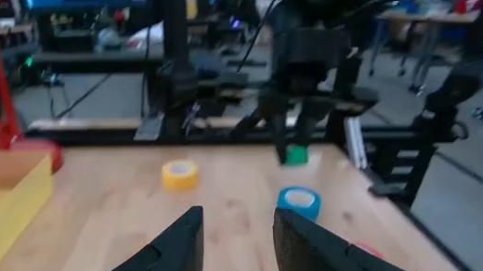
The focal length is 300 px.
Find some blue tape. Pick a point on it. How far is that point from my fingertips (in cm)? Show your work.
Where the fingertips would meet: at (236, 216), depth ≈ 11.0 cm
Blue tape: at (300, 199), depth ≈ 44.6 cm
Ahead = object depth - fingertip depth = 44.6 - 11.0 = 33.6 cm
Right of the fingertips ≈ 12.6 cm
Down from the fingertips ≈ 3.3 cm
Distance = √(ahead² + right² + down²) = √(33.6² + 12.6² + 3.3²) = 36.0 cm
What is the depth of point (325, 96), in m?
0.339
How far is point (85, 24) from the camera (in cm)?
98.8
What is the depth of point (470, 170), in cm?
229.3
